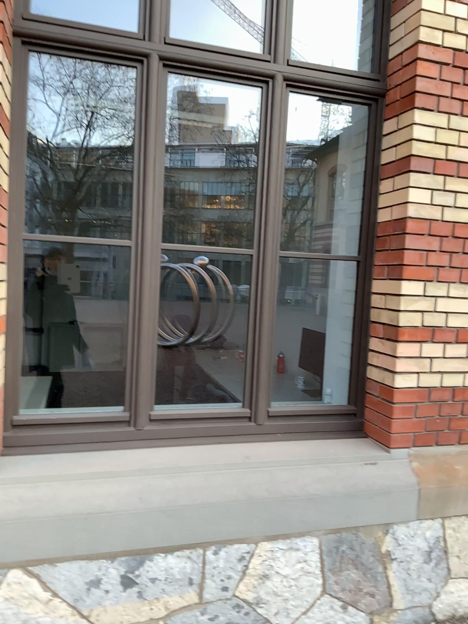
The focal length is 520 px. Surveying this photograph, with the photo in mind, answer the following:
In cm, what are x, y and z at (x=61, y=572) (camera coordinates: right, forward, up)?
(-64, 194, -100)

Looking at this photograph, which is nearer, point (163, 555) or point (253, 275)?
point (163, 555)

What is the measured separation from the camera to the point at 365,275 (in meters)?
2.55

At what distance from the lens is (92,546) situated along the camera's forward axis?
1964 mm

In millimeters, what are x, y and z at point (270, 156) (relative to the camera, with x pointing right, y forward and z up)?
(175, 2418, 696)

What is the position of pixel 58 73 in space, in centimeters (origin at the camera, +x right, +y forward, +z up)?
(-116, 344, 154)

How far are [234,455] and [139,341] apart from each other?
64 centimetres

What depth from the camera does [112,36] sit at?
2.14m

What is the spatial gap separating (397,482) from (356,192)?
1.47 meters

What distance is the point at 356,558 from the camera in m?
2.32

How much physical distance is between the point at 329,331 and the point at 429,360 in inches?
25.5

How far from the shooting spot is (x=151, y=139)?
2219mm

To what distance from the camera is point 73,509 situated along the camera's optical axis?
1.93 meters

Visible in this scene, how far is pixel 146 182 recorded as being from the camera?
2.22 meters

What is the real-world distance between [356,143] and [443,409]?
1487 mm

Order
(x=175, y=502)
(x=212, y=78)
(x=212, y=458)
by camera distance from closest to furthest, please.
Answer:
(x=175, y=502), (x=212, y=458), (x=212, y=78)

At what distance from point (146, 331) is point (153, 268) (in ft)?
0.92

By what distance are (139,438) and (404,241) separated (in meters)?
1.51

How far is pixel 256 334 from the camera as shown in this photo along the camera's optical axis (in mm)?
2416

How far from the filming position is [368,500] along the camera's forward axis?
231cm

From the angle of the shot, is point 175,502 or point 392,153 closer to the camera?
point 175,502

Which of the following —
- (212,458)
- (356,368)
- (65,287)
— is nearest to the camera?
(212,458)

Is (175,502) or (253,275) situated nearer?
(175,502)
